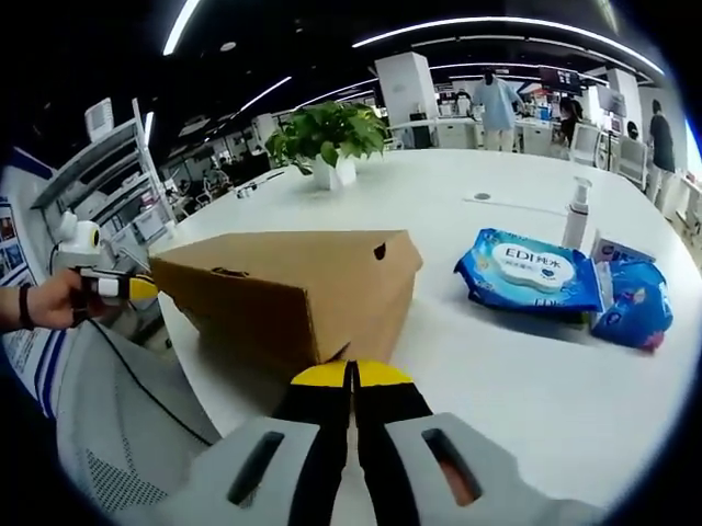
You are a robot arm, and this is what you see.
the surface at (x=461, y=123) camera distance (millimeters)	2372
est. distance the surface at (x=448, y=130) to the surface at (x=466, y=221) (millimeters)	2920
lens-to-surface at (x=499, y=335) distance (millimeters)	190
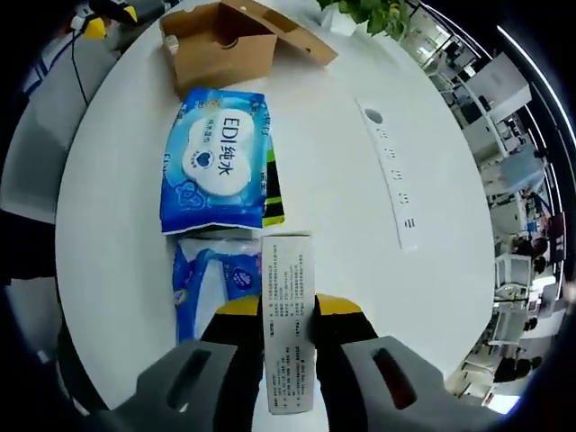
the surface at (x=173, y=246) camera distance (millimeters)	181
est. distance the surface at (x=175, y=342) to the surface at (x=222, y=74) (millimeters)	364
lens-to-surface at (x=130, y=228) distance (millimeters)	170
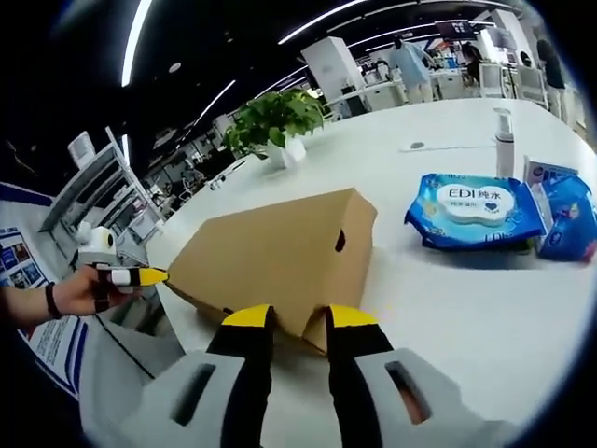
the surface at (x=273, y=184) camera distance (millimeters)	638
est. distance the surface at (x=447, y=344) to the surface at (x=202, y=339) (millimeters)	322
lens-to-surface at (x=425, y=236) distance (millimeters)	185
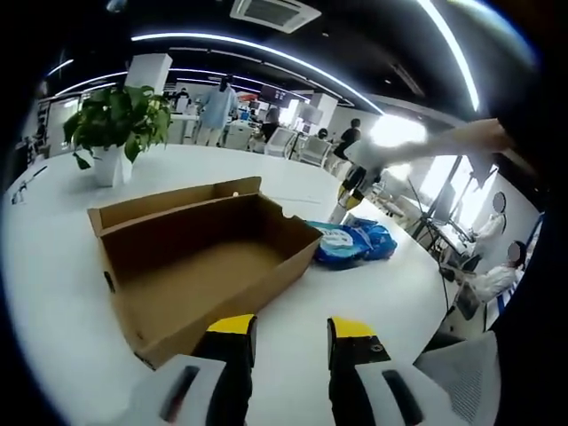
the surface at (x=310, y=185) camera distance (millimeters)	818
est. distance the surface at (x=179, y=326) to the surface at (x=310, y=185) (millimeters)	747
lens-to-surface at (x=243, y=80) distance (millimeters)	4394
